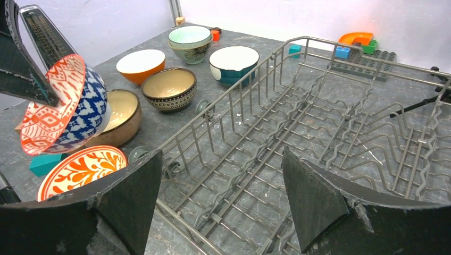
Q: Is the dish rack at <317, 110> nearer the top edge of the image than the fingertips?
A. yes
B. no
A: A
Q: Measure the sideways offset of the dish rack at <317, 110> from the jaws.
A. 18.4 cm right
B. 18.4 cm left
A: A
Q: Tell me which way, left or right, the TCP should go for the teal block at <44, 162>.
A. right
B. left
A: B
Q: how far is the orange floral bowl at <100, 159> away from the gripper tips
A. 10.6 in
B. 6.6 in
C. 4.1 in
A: A
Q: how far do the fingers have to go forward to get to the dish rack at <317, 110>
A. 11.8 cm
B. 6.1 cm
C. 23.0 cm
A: C
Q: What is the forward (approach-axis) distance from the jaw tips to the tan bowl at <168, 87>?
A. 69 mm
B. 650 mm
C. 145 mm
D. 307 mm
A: D
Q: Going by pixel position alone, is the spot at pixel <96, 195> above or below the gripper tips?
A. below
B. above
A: A
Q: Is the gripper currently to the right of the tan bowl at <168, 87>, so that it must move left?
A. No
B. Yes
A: B
